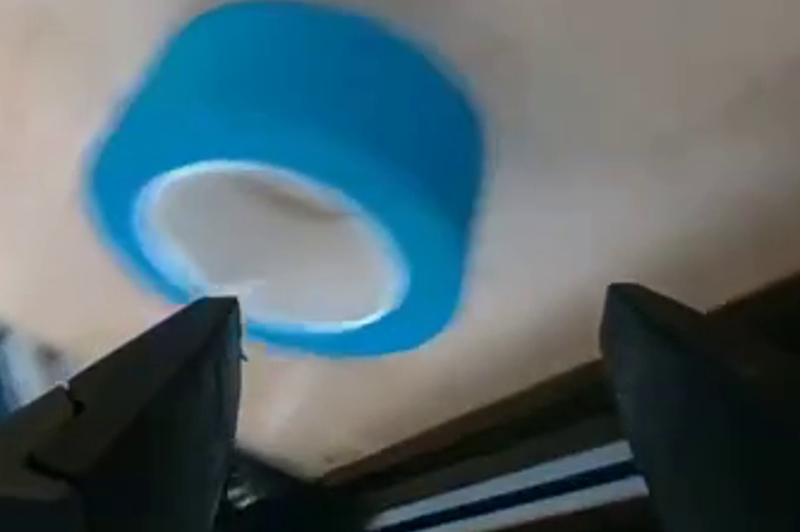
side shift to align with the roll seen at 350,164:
left by 1.0 cm
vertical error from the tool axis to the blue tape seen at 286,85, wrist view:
up by 3.1 cm
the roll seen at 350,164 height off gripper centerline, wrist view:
up by 2.2 cm
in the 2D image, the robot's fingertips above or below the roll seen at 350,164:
below
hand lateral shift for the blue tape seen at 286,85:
left by 1.9 cm
